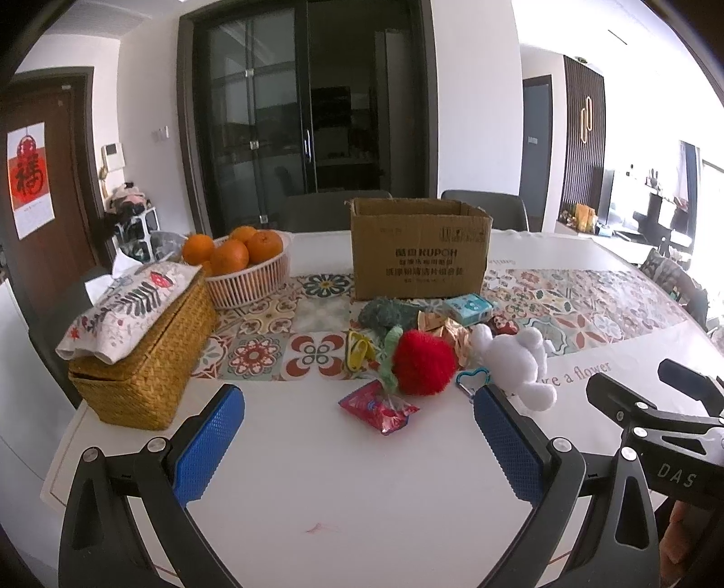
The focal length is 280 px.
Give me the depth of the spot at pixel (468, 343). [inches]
14.8 inches
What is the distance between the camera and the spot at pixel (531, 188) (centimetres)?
280.0 centimetres
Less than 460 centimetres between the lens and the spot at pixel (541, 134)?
Yes
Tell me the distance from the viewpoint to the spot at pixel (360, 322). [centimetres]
42.7 centimetres
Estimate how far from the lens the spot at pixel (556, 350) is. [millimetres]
355 millimetres
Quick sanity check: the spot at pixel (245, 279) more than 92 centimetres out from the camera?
No
